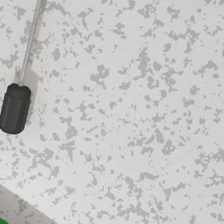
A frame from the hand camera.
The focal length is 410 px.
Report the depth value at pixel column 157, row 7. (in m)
0.363 metres
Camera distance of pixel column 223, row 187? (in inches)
15.5 inches
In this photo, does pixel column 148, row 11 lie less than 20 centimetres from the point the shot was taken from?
no
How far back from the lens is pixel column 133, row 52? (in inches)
14.6 inches
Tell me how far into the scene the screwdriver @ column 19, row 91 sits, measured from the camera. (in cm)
35.3 centimetres
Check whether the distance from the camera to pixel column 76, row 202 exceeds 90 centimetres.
no
